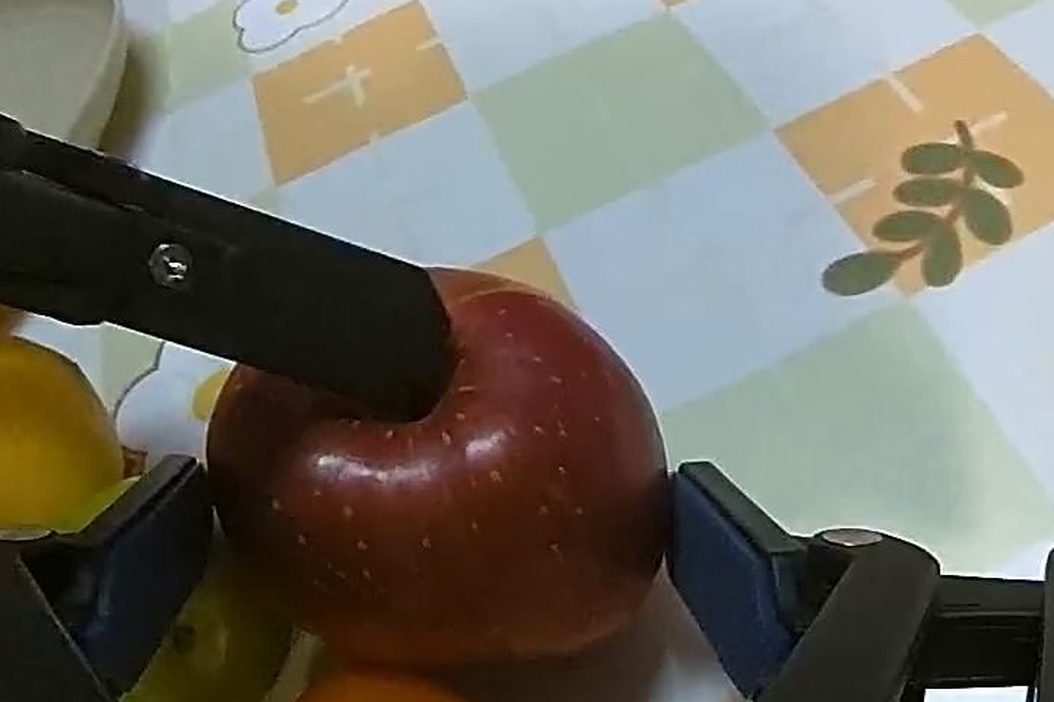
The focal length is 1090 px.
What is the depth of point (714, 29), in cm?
25.8
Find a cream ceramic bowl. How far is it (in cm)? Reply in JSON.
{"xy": [22, 43], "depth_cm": 38.2}
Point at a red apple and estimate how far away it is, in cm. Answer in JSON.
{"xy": [501, 523], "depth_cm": 11.9}
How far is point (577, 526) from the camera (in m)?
0.121
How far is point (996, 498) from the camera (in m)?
0.155
